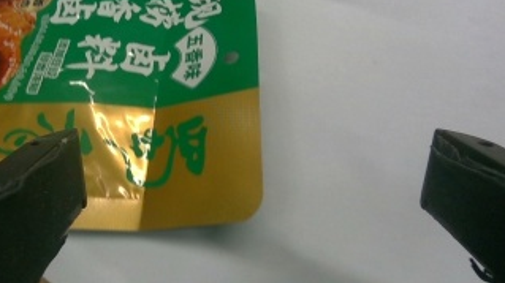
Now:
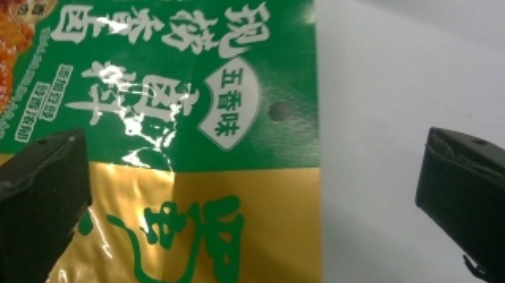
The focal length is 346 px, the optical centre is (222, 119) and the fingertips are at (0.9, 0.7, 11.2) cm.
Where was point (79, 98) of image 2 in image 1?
[77, 61]
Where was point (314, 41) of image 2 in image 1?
[254, 11]
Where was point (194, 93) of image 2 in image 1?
[166, 54]
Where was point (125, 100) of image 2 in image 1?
[113, 60]
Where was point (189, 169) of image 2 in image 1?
[165, 104]
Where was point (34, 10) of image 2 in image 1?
[34, 2]
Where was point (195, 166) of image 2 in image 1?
[170, 101]
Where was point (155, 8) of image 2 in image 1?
out of view
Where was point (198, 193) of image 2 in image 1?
[173, 119]
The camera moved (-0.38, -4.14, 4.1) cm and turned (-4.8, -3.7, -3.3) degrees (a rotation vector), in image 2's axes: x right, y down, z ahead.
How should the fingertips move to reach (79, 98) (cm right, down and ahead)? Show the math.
Match in image 1: (77, 61)
Lens distortion: small
With the camera's turn undone = (77, 61) rotated by (4.8, 3.7, 3.3) degrees = (105, 25)
Disparity in y = 25 - 98 = -73 px
Pixels from centre = 25 - 119 = -94 px
Depth = (focal length × move down - pixels from centre × move ahead) / disparity = (346 × (-4.14) - (-94) × 4.1) / (-73) = (-1432.44 - (-385.4)) / (-73) = -1047.04 / (-73) = 14.3 cm
Right of the camera = (x - centre x) × depth / focal length = (79 - 222) × 14.3 / 346 = -5.9 cm
Down from the camera = (y - centre y) × depth / focal length = (98 - 119) × 14.3 / 346 = -0.9 cm
From the fingertips = (right, down, depth) - fingertips = (-5.9, -0.9, 14.3) - (0.9, 0.7, 11.2) = (-6.8, -1.6, 3.1) cm
Between the fingers? no
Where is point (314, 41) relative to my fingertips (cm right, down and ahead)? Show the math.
Match in image 1: (254, 11)
Lens distortion: small
With the camera's turn undone = (254, 11) rotated by (4.8, 3.7, 3.3) degrees = (285, -20)
Disparity in y = -20 - 41 = -61 px
Pixels from centre = -20 - 119 = -139 px
Depth = (focal length × move down - pixels from centre × move ahead) / disparity = (346 × (-4.14) - (-139) × 4.1) / (-61) = (-1432.44 - (-569.9)) / (-61) = -862.54 / (-61) = 14.1 cm
Right of the camera = (x - centre x) × depth / focal length = (314 - 222) × 14.1 / 346 = 3.7 cm
Down from the camera = (y - centre y) × depth / focal length = (41 - 119) × 14.1 / 346 = -3.2 cm
From the fingertips = (right, down, depth) - fingertips = (3.7, -3.2, 14.1) - (0.9, 0.7, 11.2) = (2.8, -3.9, 2.9) cm
Between the fingers? no
